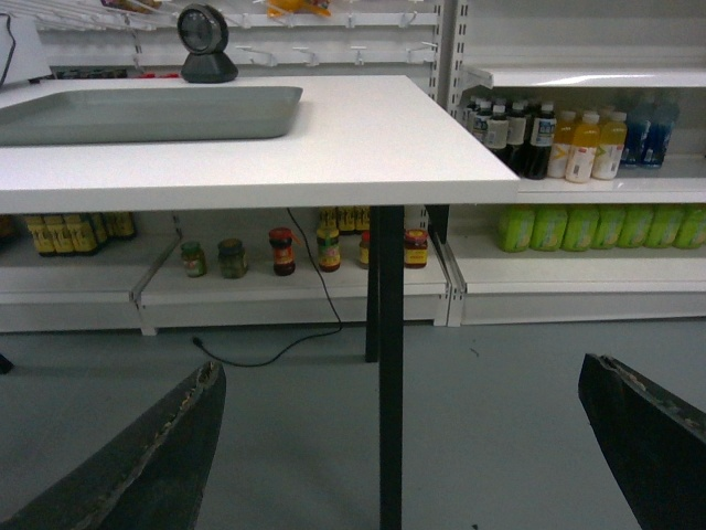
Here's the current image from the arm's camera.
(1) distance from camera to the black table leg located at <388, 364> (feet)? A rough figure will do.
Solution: 2
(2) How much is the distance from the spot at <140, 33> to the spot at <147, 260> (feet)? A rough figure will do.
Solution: 2
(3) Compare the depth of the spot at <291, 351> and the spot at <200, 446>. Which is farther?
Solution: spot at <291, 351>
